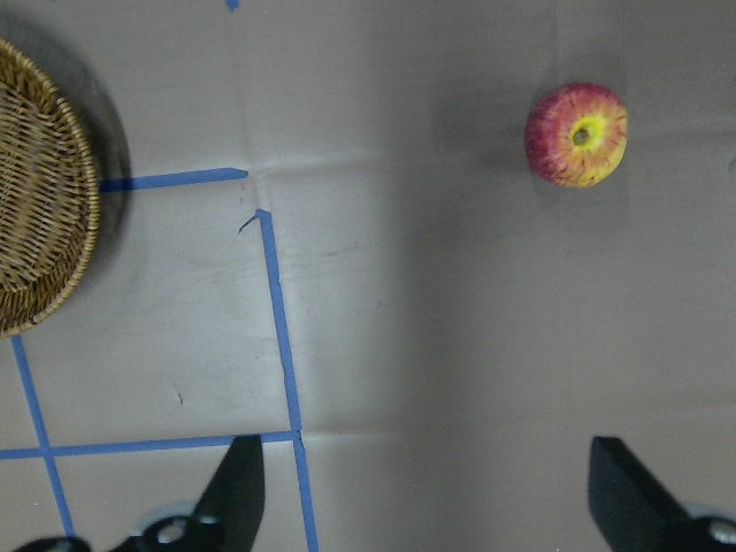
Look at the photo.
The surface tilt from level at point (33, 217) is 1 degree.
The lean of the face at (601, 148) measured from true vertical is 80 degrees.
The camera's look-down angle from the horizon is 76 degrees.
